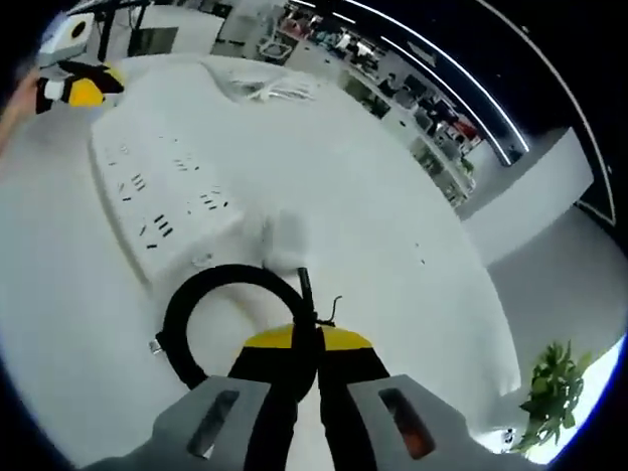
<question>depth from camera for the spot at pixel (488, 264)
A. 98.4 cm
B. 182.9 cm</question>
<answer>B</answer>
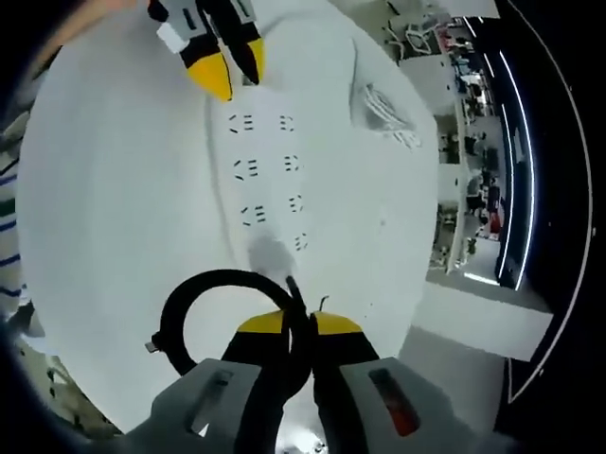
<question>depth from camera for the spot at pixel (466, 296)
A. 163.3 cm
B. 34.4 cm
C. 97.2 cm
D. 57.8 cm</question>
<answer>A</answer>
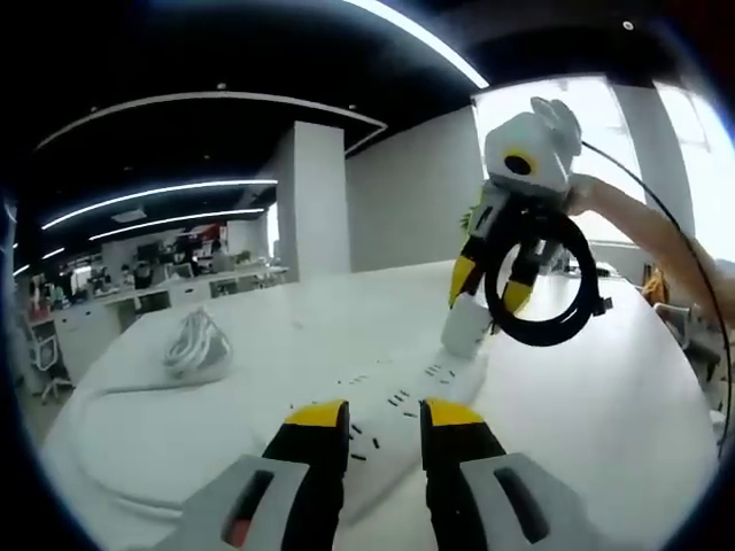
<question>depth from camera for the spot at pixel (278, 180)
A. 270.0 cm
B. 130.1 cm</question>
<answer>A</answer>
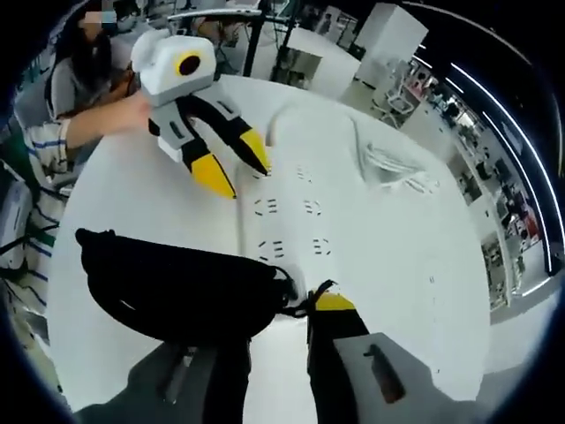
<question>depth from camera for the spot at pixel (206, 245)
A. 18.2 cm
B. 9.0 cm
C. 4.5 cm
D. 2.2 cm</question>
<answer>A</answer>
